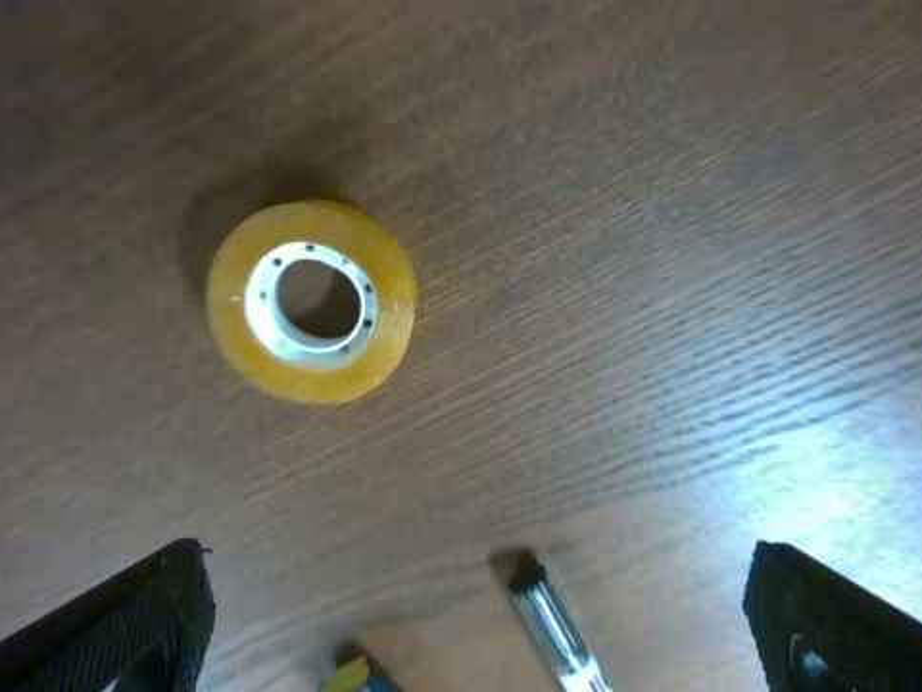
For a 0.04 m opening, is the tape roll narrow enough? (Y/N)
N
